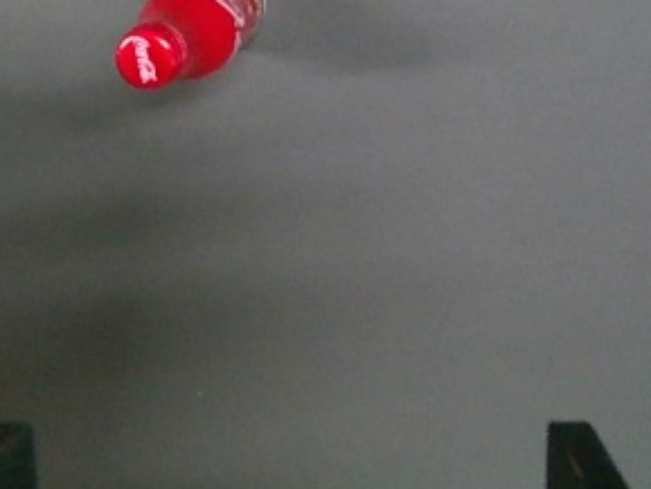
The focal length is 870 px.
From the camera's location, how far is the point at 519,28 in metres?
0.55

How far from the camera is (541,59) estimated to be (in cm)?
55.2

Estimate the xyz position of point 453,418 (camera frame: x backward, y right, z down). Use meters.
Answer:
(-0.659, 0.095, 0.127)

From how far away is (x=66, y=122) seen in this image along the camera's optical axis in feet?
1.93

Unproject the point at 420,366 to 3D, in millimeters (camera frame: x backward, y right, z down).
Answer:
(-644, 69, 87)

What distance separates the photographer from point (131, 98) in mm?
579

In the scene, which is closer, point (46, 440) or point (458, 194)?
point (458, 194)

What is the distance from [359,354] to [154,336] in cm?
15.0

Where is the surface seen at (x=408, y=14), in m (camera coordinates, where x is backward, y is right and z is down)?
(-0.546, 0.054, -0.148)

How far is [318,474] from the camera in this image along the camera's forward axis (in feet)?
2.25

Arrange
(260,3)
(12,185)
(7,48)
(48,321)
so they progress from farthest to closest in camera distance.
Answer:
(48,321), (12,185), (7,48), (260,3)

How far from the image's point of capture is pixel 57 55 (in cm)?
57.1

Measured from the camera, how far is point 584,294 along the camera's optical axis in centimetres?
61.4

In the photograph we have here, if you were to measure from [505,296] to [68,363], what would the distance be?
325 mm

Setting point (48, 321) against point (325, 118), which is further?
point (48, 321)

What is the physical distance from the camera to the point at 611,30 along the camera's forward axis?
542mm

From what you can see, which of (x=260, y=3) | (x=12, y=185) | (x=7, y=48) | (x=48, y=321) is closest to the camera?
(x=260, y=3)

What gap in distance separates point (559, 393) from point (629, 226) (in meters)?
0.14

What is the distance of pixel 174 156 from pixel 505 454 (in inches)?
12.99

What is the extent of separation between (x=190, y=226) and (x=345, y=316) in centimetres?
12.8

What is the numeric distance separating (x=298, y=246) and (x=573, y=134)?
0.664 feet

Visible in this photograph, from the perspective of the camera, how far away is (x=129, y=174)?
60.1 cm

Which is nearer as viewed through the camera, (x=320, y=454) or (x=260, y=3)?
(x=260, y=3)
